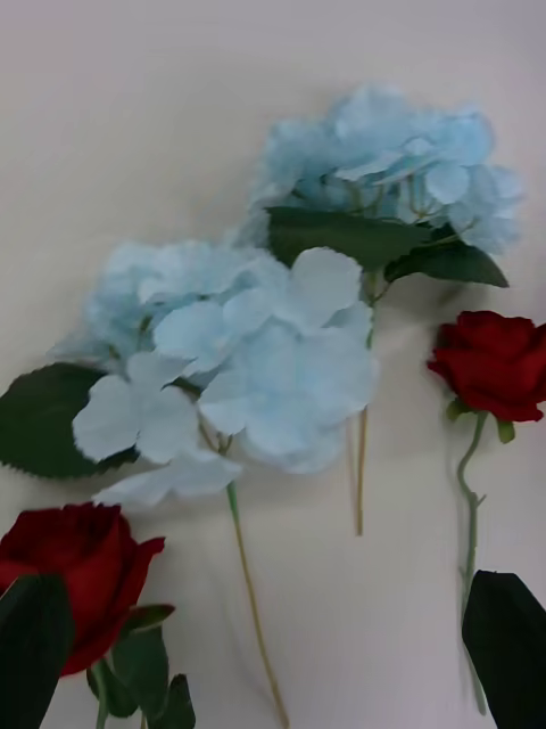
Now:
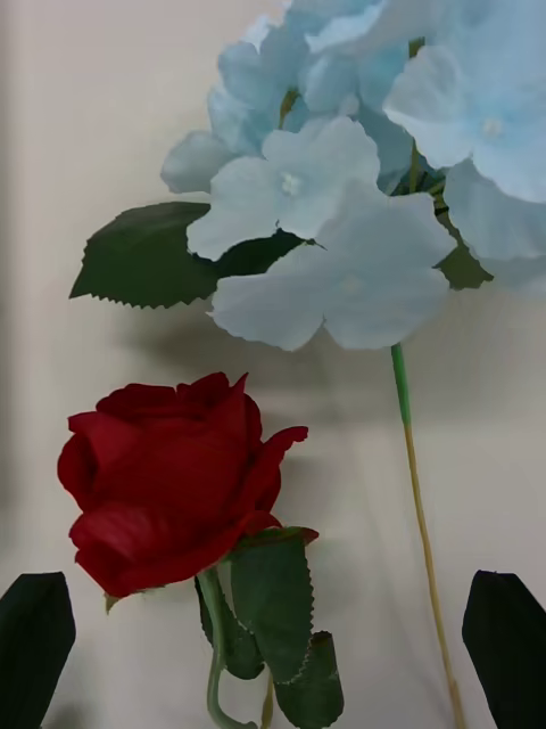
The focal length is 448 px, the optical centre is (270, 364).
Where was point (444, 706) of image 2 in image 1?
[267, 701]
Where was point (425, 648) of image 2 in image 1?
[254, 665]
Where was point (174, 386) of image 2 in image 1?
[61, 507]
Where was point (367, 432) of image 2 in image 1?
[210, 523]
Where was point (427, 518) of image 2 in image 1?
[253, 577]
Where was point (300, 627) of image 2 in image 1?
[162, 683]
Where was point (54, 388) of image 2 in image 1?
out of view
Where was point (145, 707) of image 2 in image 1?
out of view
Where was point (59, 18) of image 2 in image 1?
out of view
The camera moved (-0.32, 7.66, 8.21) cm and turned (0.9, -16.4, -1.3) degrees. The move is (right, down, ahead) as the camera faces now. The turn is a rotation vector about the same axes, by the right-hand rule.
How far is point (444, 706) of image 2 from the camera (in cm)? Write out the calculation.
In image 1: (267, 701)
Lens distortion: too large to triangulate
Estimated depth ≈ 20.5 cm
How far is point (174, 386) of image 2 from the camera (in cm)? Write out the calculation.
In image 1: (61, 507)
Lens distortion: small
With the camera's turn undone = (61, 507) rotated by (-0.9, 16.4, 1.3) degrees = (199, 499)
Disparity in y = 499 - 386 = 113 px
Pixels from centre = 499 - 364 = 135 px
Depth = (focal length * move down - pixels from centre * move ahead) / disparity = (448 * 7.66 - 135 * 8.21) / 113 = (3431.68 - 1108.35) / 113 = 2323.33 / 113 = 20.6 cm
